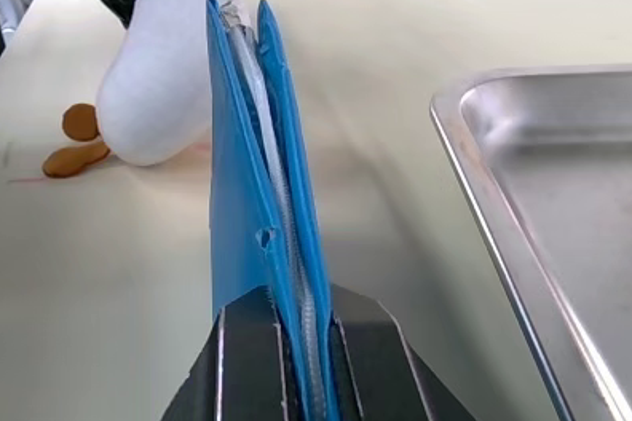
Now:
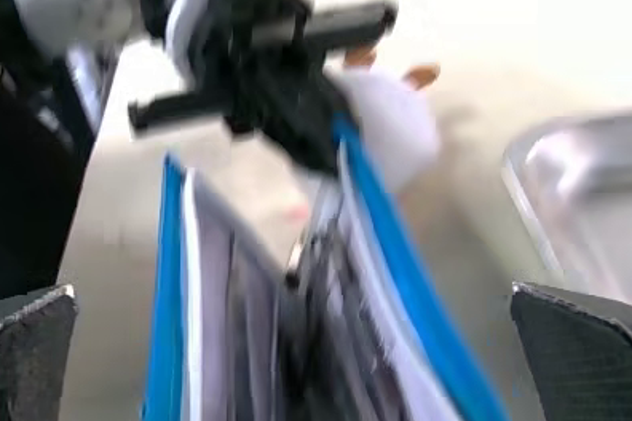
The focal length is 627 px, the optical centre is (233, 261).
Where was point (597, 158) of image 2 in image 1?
[526, 116]
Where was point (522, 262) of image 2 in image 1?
[441, 212]
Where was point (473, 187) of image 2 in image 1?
[395, 136]
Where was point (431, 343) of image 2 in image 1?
moved
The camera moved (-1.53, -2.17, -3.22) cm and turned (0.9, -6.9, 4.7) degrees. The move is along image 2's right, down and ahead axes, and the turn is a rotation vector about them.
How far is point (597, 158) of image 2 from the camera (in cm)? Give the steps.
In image 1: (526, 116)
Lens distortion: small
Corrected for the turn = (526, 116) rotated by (-0.9, 6.9, -4.7) degrees = (609, 89)
Parallax in y = 89 - 158 = -69 px
Pixels from centre = 89 - 261 = -172 px
Depth = (focal length * move down - pixels from centre * move ahead) / parallax = (627 * (-2.17) - (-172) * (-3.22)) / (-69) = (-1360.59 - 553.84) / (-69) = -1914.43 / (-69) = 27.7 cm
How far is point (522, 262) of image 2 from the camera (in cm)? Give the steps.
In image 1: (441, 212)
Lens distortion: small
Corrected for the turn = (441, 212) rotated by (-0.9, 6.9, -4.7) degrees = (524, 199)
Parallax in y = 199 - 262 = -63 px
Pixels from centre = 199 - 261 = -62 px
Depth = (focal length * move down - pixels from centre * move ahead) / parallax = (627 * (-2.17) - (-62) * (-3.22)) / (-63) = (-1360.59 - 199.64) / (-63) = -1560.23 / (-63) = 24.8 cm
